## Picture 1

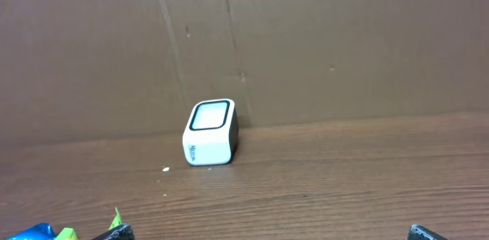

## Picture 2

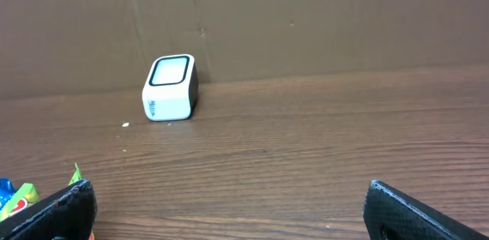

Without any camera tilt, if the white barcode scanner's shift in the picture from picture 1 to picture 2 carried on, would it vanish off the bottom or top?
top

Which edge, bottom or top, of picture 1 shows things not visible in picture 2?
top

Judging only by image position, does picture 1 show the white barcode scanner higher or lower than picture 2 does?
lower

